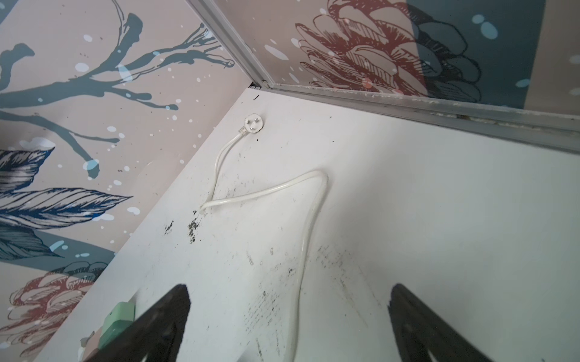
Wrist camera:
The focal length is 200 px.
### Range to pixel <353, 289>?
Its depth is about 0.165 metres.

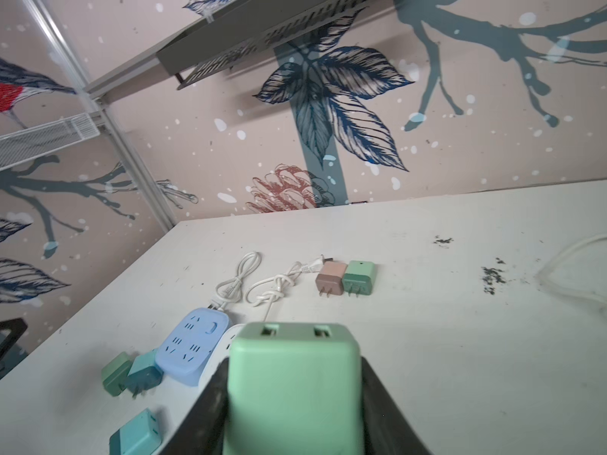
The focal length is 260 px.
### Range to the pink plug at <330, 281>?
Its depth is about 0.395 metres.

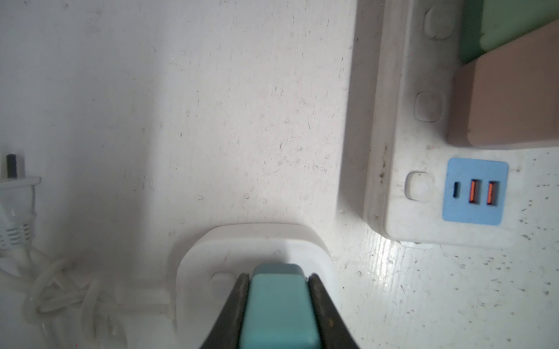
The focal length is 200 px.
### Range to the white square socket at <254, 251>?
Its depth is about 0.110 metres.

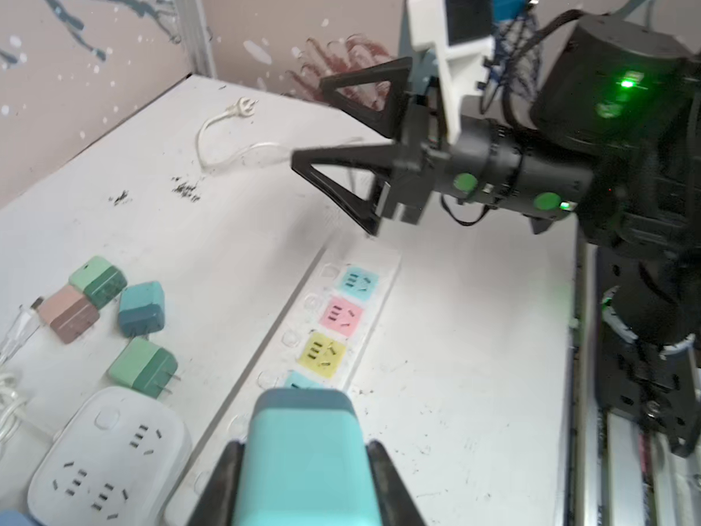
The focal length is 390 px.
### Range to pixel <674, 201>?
Its depth is about 0.278 metres.

